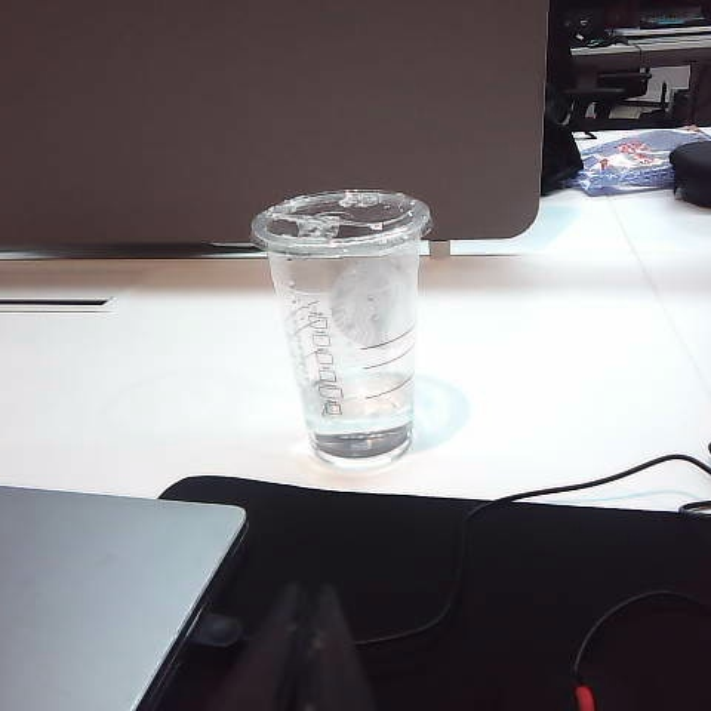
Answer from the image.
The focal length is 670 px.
Distance from the fingertips to the laptop at (43, 600): 247mm.
Distance from the fingertips to the cup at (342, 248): 247mm.
